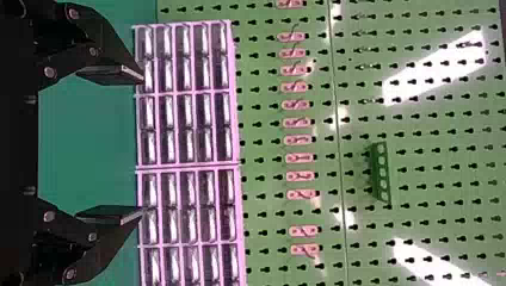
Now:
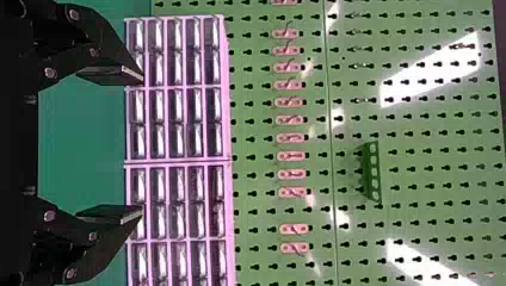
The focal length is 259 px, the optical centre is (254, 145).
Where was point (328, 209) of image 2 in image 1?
[337, 210]
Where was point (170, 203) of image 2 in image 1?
[181, 207]
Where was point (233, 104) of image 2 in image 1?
[240, 107]
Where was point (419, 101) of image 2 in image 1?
[426, 101]
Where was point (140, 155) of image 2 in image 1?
[151, 160]
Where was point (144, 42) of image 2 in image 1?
[153, 48]
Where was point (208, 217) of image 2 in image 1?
[219, 221]
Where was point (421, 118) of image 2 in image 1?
[429, 117]
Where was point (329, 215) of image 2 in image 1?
[338, 216]
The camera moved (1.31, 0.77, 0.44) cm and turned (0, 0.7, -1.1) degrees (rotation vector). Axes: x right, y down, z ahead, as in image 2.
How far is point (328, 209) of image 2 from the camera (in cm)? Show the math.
Same point in image 1: (337, 210)
Lens distortion: small
With the camera's turn undone = (337, 210) rotated by (0, -0.7, 1.1) degrees = (332, 211)
Shift in x = 332 - 328 = 4 px, too small to triangulate
Depth ≈ 71.4 cm
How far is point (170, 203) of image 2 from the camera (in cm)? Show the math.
Same point in image 1: (181, 207)
Lens distortion: small
With the camera's turn undone = (181, 207) rotated by (0, -0.7, 1.1) degrees = (176, 206)
Shift in x = 176 - 170 = 6 px, too small to triangulate
Depth ≈ 54.9 cm
